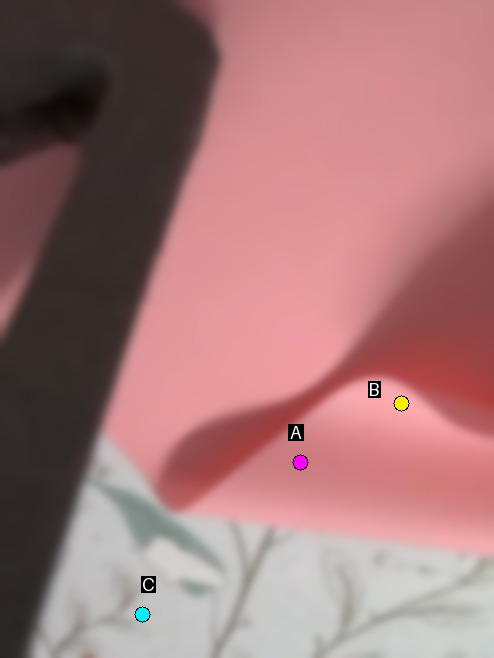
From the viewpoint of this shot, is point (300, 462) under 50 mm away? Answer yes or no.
no
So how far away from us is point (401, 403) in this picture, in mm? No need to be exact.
105 mm
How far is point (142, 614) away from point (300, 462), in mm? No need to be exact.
61 mm
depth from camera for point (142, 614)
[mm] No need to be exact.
144 mm
